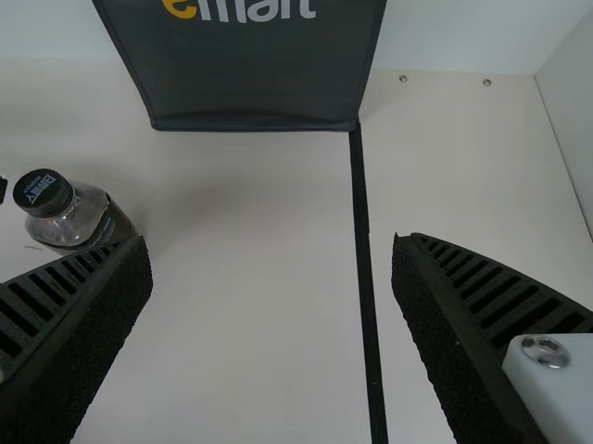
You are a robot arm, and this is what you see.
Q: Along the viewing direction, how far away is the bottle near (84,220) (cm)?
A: 32.5 cm from the camera.
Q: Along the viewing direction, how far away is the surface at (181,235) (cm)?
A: 45.7 cm from the camera.
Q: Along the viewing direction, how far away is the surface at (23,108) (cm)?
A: 52.8 cm from the camera.
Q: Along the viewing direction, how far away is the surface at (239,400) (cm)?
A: 38.2 cm from the camera.
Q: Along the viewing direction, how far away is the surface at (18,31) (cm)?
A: 53.1 cm from the camera.
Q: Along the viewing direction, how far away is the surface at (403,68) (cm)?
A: 59.7 cm from the camera.
